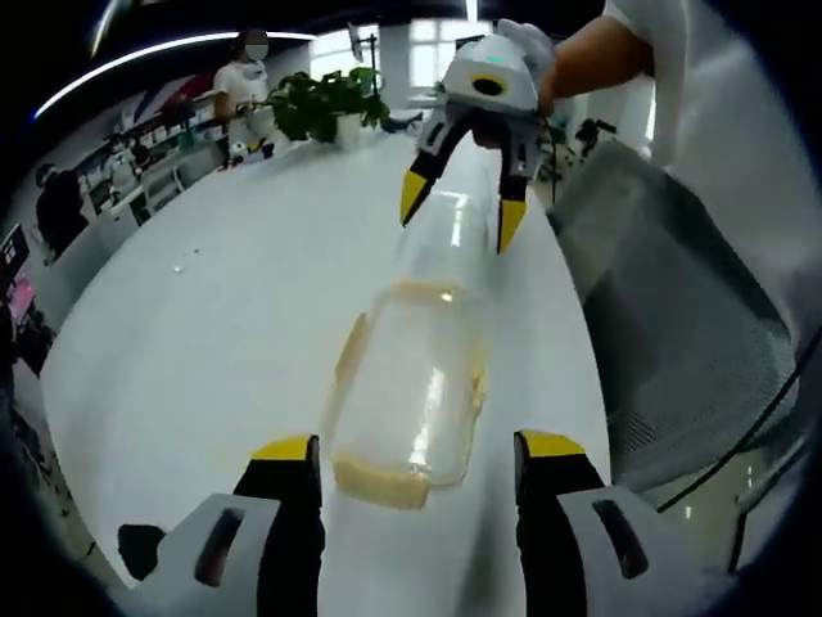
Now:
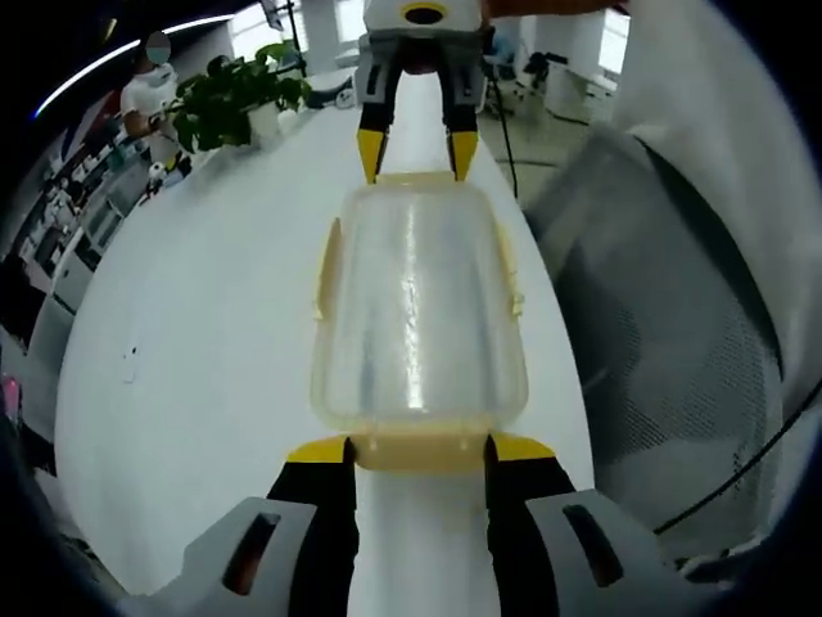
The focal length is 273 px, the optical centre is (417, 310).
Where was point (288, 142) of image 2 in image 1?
[363, 152]
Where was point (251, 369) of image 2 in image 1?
[313, 264]
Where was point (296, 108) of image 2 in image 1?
[374, 126]
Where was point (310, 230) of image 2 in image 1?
[381, 199]
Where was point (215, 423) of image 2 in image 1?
[263, 296]
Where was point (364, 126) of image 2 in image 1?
moved
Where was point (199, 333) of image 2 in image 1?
[271, 243]
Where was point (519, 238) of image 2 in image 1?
[541, 225]
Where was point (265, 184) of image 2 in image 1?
[344, 171]
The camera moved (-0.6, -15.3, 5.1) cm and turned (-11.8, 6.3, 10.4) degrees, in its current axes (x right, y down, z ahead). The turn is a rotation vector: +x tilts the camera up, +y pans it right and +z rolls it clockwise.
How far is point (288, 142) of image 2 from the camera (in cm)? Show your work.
Same point in image 1: (363, 152)
Lens distortion: too large to triangulate
Depth: about 51.9 cm
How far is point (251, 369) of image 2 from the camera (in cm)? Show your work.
Same point in image 1: (313, 264)
Lens distortion: too large to triangulate
Depth: about 23.8 cm
